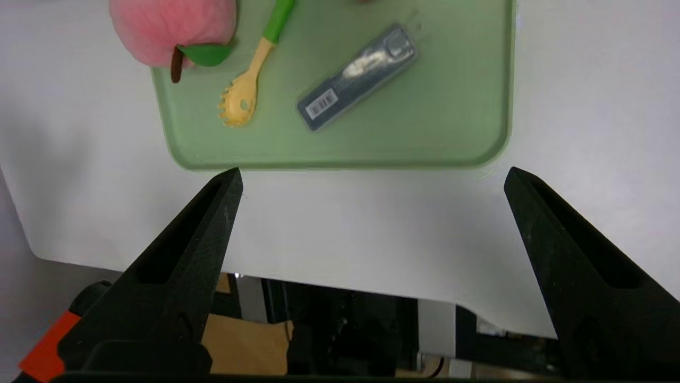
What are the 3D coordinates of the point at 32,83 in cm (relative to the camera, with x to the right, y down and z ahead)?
(-45.7, -16.2, 50.3)

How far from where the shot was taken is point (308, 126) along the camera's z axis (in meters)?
0.34

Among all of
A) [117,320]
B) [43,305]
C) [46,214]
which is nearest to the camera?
[117,320]

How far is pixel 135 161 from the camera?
0.47 metres

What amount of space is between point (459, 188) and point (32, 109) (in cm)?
62.8

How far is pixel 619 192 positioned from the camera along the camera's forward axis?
27.1 centimetres

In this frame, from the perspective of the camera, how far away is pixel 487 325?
0.45 m

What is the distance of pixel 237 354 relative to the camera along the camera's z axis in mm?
684

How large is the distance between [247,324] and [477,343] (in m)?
0.40

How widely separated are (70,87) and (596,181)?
2.077 ft

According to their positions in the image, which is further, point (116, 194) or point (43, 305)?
point (43, 305)

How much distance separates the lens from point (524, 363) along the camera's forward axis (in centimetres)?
45.1

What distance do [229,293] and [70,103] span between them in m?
0.39

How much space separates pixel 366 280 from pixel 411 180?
127 mm

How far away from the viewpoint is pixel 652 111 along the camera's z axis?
0.25 meters

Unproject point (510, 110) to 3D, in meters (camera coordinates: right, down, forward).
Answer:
(0.137, -0.068, 0.280)

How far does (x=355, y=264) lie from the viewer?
1.254 feet

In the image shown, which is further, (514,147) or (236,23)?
(236,23)

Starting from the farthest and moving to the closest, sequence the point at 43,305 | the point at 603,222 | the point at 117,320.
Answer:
the point at 43,305 → the point at 603,222 → the point at 117,320

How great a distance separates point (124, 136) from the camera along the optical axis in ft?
1.52

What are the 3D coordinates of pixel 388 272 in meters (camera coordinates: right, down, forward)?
(0.049, 0.084, 0.370)

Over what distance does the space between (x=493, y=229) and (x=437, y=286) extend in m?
0.08

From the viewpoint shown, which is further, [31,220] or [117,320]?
[31,220]
